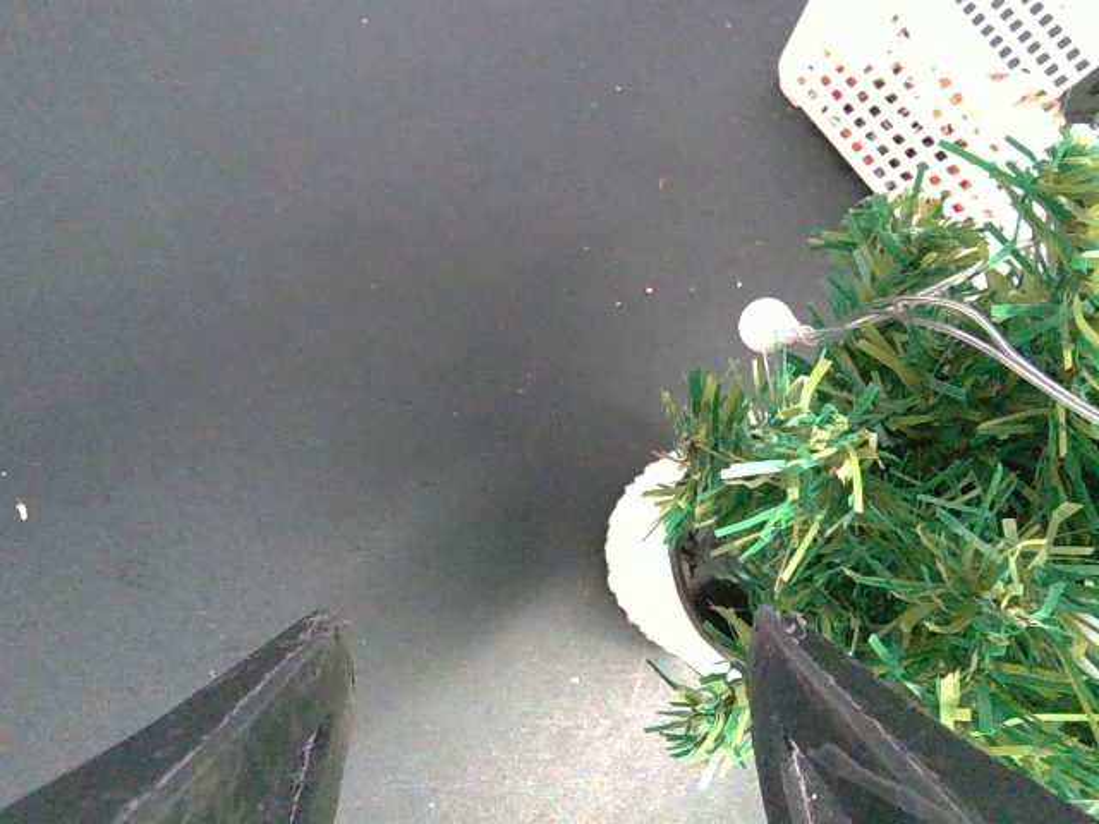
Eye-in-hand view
Q1. What is the distance between the camera and the white bulb?
A1. 19.3 cm

Q2. Could you tell me the width of the white bulb?
A2. 1.6 cm

